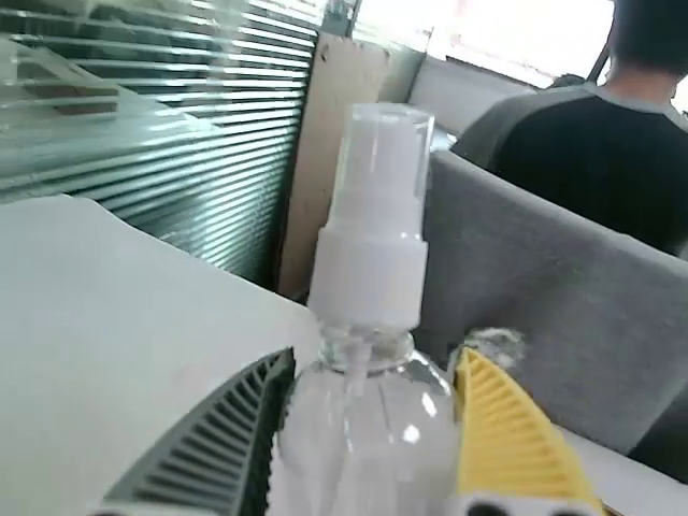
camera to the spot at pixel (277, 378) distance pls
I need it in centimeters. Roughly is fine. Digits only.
14
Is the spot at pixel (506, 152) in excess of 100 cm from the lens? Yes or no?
No
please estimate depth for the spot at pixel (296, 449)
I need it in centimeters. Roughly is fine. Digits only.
13
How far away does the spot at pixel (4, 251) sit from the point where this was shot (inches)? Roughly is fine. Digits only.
19
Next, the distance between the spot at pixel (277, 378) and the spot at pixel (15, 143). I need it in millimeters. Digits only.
583
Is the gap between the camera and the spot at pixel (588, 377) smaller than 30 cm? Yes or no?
No
